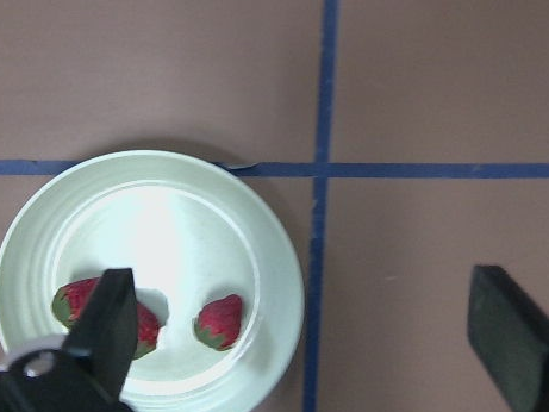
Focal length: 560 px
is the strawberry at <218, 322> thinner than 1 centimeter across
Nope.
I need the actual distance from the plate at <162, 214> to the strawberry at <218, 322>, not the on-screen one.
About 7.7 centimeters.
